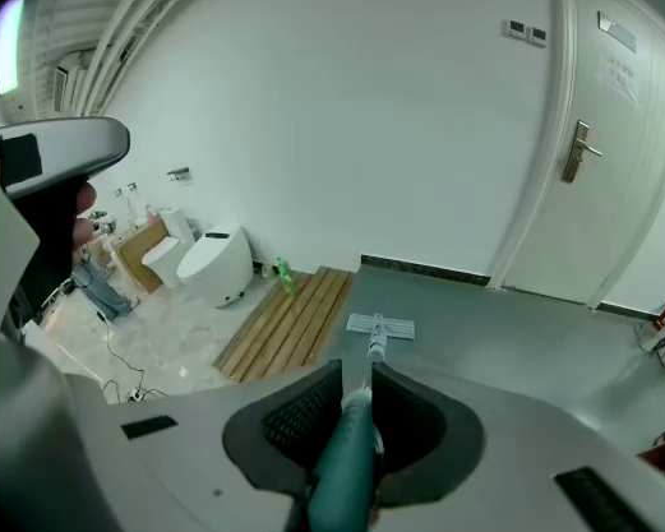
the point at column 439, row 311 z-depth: 1.2 m.
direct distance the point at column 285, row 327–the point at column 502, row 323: 1.5 m.
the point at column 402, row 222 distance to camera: 1.2 m.
